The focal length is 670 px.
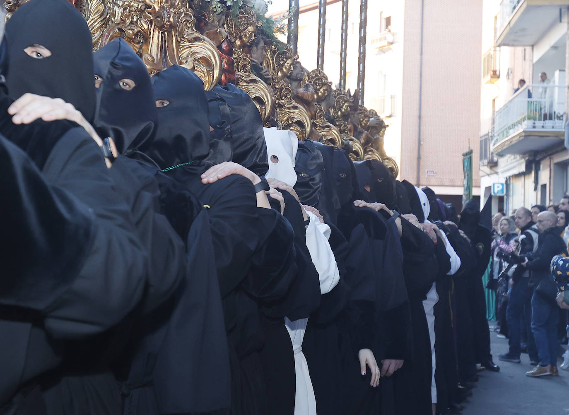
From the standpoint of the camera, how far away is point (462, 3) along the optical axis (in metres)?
28.1

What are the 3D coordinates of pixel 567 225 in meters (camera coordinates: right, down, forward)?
(3.65, 0.23, 8.65)

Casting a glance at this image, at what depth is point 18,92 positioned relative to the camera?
1.51 m

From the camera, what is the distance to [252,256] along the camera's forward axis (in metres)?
2.21

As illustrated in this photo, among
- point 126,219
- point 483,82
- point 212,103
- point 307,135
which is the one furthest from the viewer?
point 483,82

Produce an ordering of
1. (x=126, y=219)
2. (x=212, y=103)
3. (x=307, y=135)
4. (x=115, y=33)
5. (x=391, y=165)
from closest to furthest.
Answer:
(x=126, y=219), (x=212, y=103), (x=115, y=33), (x=307, y=135), (x=391, y=165)

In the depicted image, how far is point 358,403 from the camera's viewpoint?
144 inches

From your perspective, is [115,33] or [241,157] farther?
[115,33]

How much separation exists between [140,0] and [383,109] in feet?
83.9

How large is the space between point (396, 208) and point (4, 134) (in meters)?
4.06

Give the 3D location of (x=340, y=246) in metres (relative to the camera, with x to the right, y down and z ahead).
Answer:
(0.29, 0.20, 3.46)

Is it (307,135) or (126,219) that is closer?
(126,219)

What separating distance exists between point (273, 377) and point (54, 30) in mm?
1599

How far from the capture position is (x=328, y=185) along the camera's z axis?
375 cm

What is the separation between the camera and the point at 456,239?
6.83 m

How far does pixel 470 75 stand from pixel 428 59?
1.90m

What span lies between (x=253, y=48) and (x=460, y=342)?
12.6 ft

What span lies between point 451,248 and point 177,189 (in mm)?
4591

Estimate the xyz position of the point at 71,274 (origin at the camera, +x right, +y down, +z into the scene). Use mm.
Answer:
(-349, 110, 1102)

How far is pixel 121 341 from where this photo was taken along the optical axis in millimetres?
1624

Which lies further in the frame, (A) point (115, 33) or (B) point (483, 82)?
(B) point (483, 82)

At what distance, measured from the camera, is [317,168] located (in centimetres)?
363

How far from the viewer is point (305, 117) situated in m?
5.57
